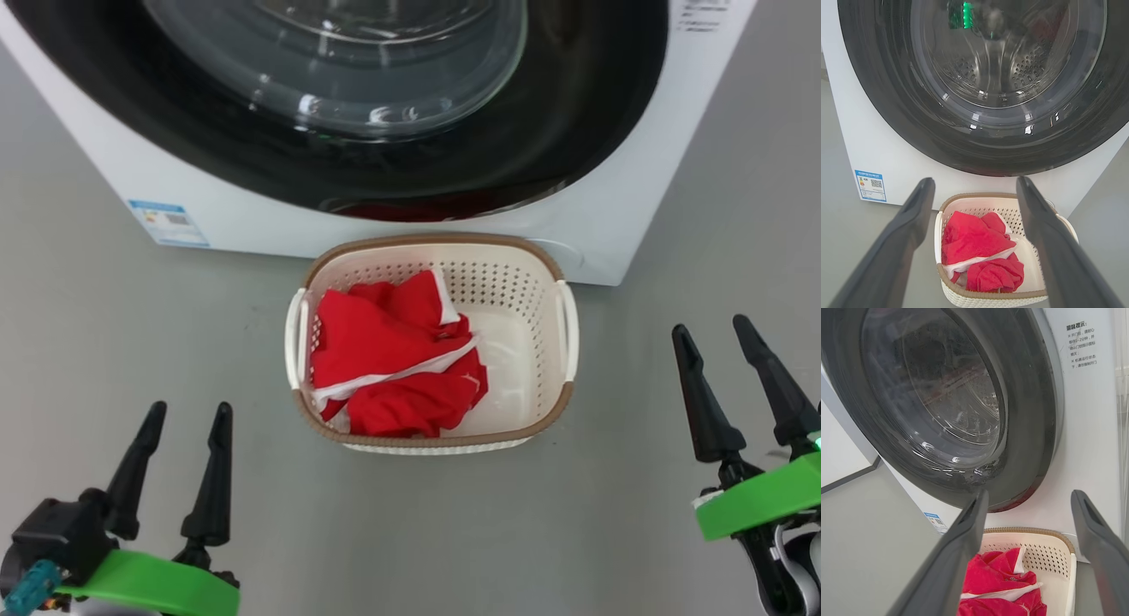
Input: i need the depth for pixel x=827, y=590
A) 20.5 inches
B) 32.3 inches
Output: B) 32.3 inches
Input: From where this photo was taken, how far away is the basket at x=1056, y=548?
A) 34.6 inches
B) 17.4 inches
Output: B) 17.4 inches
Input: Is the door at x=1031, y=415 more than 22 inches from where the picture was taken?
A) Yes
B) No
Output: B) No
